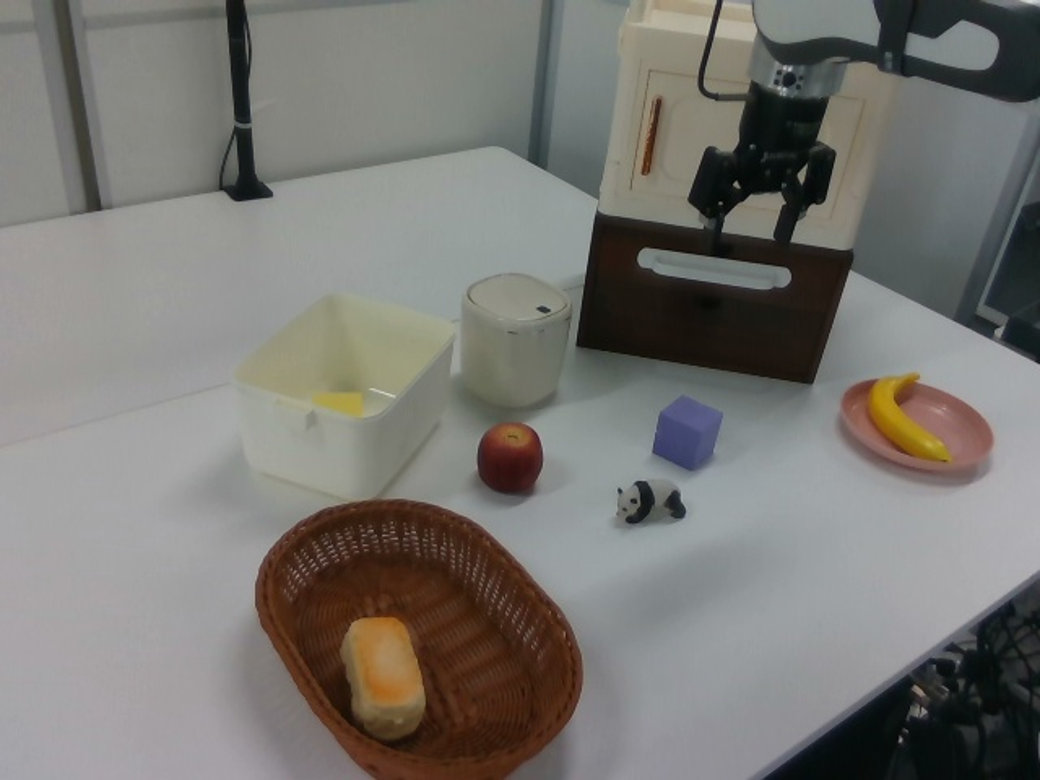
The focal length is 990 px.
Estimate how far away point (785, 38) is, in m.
0.758
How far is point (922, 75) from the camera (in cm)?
68.4
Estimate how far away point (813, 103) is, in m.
0.920
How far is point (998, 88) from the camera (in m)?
0.648
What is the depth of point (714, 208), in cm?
97.2
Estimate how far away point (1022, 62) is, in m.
0.629
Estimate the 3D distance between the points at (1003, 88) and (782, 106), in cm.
27.8
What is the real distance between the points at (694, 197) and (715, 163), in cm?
4.4
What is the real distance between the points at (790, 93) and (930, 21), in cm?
24.1
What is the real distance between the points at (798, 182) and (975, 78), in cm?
32.7
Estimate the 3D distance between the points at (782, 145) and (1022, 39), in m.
0.309
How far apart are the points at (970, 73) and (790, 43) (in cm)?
14.7
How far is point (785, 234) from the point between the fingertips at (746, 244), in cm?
4.4
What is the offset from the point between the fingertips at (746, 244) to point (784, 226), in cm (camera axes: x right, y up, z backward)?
4.1, 2.0, -0.7
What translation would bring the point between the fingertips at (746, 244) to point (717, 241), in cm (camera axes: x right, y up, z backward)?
-3.7, -0.2, 3.3
